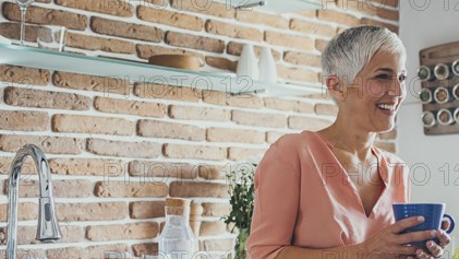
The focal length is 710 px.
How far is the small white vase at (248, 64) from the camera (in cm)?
275.8
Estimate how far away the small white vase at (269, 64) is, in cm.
276.4
